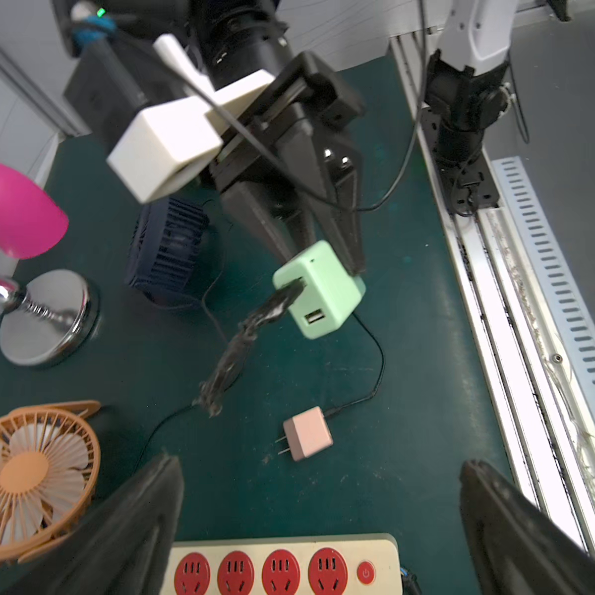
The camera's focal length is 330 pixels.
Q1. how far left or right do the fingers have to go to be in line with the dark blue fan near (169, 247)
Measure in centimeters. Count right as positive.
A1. -18.2

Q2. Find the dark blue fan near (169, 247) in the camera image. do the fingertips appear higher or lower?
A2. lower

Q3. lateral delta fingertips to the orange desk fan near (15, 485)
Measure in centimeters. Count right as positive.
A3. -28.8

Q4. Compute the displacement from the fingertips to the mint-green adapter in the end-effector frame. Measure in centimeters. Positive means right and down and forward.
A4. (+0.0, -1.3, +8.3)

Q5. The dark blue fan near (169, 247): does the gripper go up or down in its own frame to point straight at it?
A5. down

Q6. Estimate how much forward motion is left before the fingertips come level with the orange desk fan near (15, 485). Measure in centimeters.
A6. 14.0

